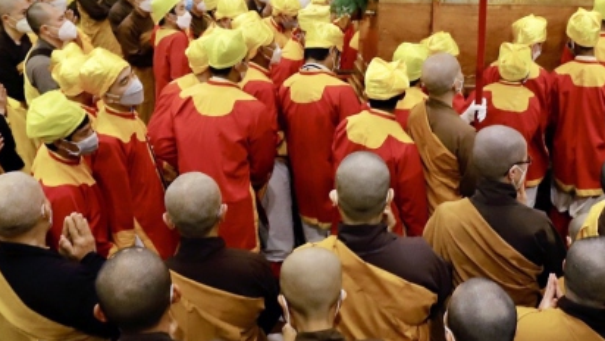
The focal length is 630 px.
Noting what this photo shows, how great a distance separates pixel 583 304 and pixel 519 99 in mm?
2280

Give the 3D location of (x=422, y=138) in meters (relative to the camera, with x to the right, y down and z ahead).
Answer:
(0.72, -0.19, 3.72)

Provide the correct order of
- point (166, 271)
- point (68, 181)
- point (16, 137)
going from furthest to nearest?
1. point (16, 137)
2. point (68, 181)
3. point (166, 271)

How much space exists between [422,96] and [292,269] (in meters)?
2.48

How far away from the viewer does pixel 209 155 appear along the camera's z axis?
3.79m

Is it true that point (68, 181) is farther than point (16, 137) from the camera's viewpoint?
No

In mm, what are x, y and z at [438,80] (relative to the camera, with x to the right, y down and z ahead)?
(784, -519, 3551)

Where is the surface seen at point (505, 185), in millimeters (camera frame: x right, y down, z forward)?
(891, 67, 2684)

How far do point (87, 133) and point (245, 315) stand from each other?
1.23 metres

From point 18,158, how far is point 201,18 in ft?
8.42

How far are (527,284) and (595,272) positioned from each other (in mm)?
767

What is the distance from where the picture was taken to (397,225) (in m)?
3.68

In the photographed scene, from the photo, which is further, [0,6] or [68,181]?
[0,6]

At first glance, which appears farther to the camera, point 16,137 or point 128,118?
point 16,137

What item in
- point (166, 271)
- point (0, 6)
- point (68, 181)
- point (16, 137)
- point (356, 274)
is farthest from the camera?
point (0, 6)

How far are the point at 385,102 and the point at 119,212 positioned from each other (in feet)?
5.16

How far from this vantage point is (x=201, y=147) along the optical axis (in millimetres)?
3810

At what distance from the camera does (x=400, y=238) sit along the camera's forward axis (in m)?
2.58

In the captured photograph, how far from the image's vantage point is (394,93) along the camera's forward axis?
365 centimetres

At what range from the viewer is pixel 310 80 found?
419 centimetres

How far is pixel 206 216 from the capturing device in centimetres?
250

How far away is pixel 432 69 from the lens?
11.6 ft

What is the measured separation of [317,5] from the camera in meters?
4.85
